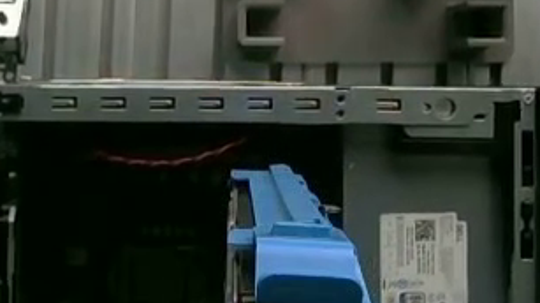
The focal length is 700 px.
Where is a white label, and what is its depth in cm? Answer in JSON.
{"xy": [421, 243], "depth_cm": 33.4}
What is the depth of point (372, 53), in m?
0.489
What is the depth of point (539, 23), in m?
0.505
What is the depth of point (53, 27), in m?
0.485
